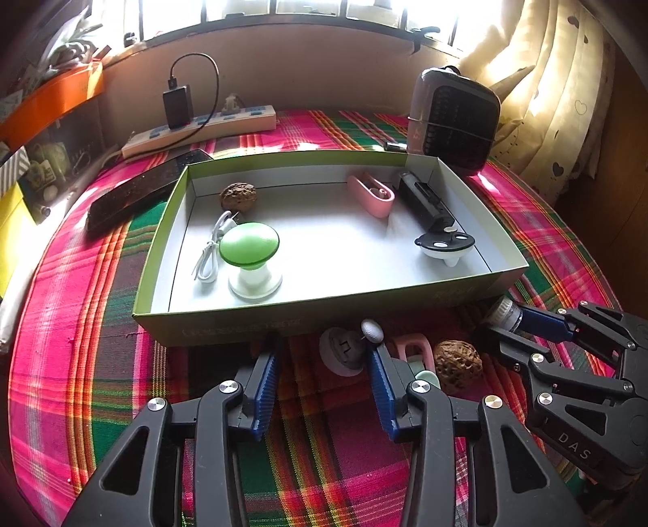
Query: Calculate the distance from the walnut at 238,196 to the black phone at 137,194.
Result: 13.0 centimeters
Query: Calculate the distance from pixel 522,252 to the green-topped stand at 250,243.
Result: 25.0 centimeters
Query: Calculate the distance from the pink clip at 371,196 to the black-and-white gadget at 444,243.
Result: 6.7 centimeters
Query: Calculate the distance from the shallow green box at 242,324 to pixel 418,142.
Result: 27.1 centimeters
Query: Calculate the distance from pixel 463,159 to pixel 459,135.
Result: 3.5 centimeters
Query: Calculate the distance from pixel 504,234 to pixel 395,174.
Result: 11.7 centimeters
